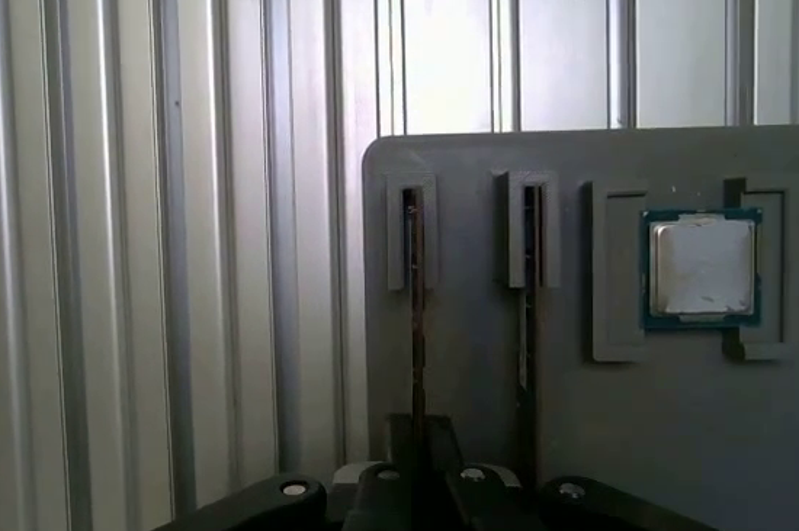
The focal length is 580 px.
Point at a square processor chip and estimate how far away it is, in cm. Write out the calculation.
Pixel: (700, 279)
Edge pixels: (702, 211), (702, 327)
Apparent size = 327 − 211 = 116 px
True size ≈ 3.6 cm
Distance = focal length × true size ÷ apparent size = 580 × 3.6 ÷ 116 = 18.0 cm
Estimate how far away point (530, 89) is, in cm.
19.3
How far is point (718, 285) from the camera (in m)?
0.176
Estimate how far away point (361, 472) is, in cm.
12.5
